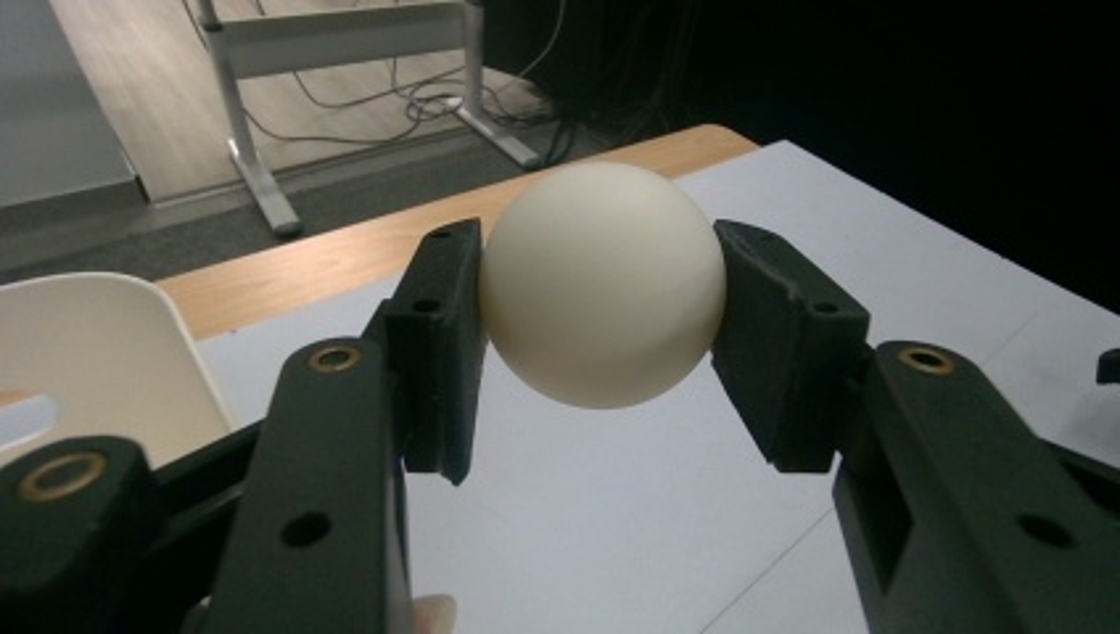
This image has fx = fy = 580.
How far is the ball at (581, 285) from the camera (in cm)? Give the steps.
Physical size ≈ 4.3 cm
Opposite edges: (482, 285), (725, 285)
Size in the image = 725 - 482 = 243 px
Depth = focal length × physical size / size in the image = 580 × 4.3 / 243 = 10.3 cm
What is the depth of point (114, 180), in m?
1.498
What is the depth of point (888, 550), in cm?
6.9
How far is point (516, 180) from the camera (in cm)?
58.5
